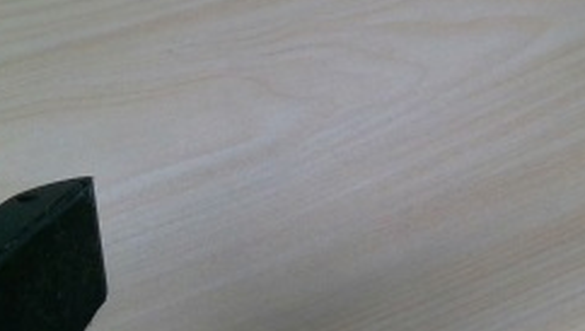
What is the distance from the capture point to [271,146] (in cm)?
18.6

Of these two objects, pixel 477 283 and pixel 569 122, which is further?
pixel 569 122

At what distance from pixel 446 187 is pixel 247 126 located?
7.3 centimetres

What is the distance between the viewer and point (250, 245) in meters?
0.171

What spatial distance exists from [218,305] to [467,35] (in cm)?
13.9

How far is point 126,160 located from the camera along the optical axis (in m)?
0.183

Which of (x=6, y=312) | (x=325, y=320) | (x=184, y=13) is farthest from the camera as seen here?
(x=184, y=13)

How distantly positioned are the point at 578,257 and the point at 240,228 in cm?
11.4

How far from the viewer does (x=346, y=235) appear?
0.566 feet

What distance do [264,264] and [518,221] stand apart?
8.8 centimetres

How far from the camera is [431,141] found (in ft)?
0.613

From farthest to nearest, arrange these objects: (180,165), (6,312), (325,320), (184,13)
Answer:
(184,13), (180,165), (325,320), (6,312)

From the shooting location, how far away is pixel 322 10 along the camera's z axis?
0.687ft

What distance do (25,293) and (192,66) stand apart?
0.136 meters

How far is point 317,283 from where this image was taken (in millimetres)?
166

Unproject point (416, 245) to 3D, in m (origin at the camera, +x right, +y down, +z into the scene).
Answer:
(0.042, 0.027, 0.171)

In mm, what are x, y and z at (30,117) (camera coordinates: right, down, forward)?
(-91, -17, 189)

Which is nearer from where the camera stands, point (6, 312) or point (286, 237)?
point (6, 312)

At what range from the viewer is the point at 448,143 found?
7.35 inches

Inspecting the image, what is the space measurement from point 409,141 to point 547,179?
0.051 metres

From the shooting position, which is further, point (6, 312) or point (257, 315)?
point (257, 315)

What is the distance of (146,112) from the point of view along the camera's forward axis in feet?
0.625

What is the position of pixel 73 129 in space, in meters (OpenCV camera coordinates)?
(-0.076, -0.012, 0.187)
